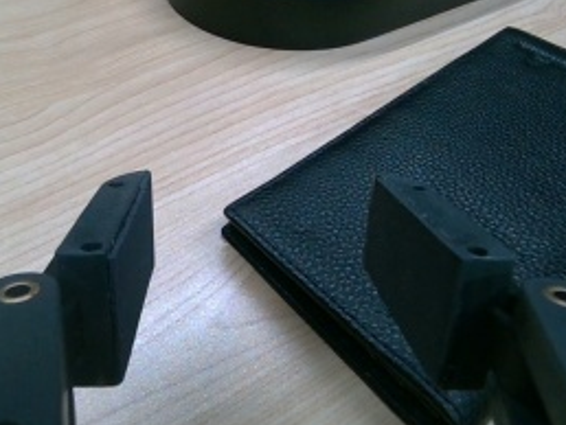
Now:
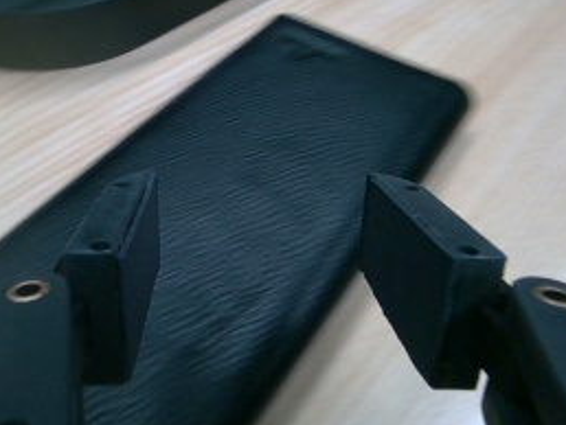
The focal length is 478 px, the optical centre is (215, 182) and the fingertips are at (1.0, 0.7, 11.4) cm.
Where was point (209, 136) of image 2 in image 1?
[455, 121]
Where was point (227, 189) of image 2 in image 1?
[472, 172]
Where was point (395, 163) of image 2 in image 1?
out of view
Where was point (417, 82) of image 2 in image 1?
out of view
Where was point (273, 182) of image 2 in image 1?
[517, 173]
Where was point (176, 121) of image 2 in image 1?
[417, 105]
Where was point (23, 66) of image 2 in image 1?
[259, 43]
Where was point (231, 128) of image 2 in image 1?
[475, 116]
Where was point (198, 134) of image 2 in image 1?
[445, 117]
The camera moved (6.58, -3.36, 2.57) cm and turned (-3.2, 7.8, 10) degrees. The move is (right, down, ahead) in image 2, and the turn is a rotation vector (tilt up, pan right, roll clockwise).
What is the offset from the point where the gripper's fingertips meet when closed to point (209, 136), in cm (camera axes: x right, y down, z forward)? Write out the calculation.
Match in image 1: (455, 121)
Lens distortion: small
With the camera's turn undone = (455, 121) rotated by (3.2, -7.8, -10) degrees = (365, 64)
Shift in x = 365 - 209 = 156 px
Pixels from centre = 365 - 215 = 150 px
Depth = (focal length * move right - pixels from centre * move ahead) / shift = (478 * 6.58 - 150 * 2.57) / 156 = (3145.24 - 385.5) / 156 = 2759.74 / 156 = 17.7 cm
Right of the camera = (x - centre x) * depth / focal length = (209 - 215) * 17.7 / 478 = -0.2 cm
Down from the camera = (y - centre y) * depth / focal length = (136 - 182) * 17.7 / 478 = -1.7 cm
Offset = (right, down, depth) - fingertips = (-0.2, -1.7, 17.7) - (1.0, 0.7, 11.4) = (-1.2, -2.4, 6.3) cm
If I closed now, would that point be between the fingertips? no
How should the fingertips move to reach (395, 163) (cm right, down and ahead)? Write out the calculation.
Match in image 1: out of view, so can't triangulate
Depth by eye ~ 16.6 cm
Right of the camera = (x - centre x) * depth / focal length = (395 - 215) * 16.6 / 478 = 6.3 cm
Down from the camera = (y - centre y) * depth / focal length = (163 - 182) * 16.6 / 478 = -0.7 cm
Offset = (right, down, depth) - fingertips = (6.3, -0.7, 16.6) - (1.0, 0.7, 11.4) = (5.3, -1.4, 5.2) cm
If I closed now, would that point be between the fingertips? no
